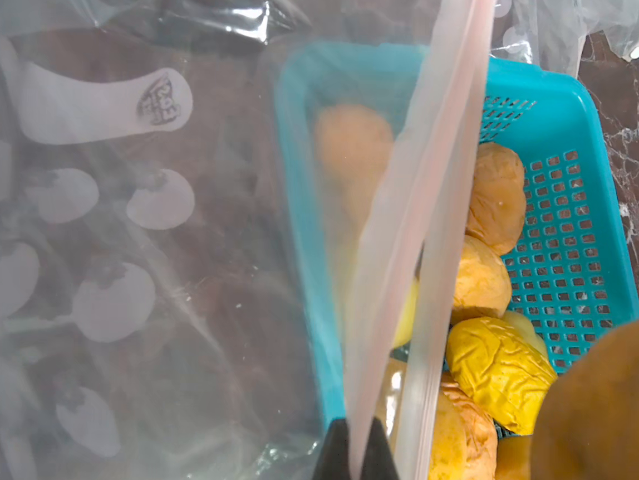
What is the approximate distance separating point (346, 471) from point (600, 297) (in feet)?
0.968

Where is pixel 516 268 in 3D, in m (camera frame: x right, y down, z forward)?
(0.182, 0.024, 0.329)

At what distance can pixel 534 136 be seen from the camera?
0.297 m

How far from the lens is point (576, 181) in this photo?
28.1cm

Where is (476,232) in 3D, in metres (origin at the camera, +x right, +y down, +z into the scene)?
(0.128, -0.006, 0.290)

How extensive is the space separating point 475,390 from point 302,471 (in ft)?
0.398

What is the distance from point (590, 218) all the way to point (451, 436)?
7.71 inches

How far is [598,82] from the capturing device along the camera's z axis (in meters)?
0.471

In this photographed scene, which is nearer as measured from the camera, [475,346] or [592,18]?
[475,346]

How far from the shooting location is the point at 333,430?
0.089 metres

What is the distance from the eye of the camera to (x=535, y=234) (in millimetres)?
314

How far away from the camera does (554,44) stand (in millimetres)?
403

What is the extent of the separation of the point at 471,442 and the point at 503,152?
204 millimetres

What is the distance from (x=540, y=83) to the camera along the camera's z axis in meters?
0.250

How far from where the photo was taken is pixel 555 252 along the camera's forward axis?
0.981ft

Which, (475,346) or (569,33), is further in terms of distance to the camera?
(569,33)

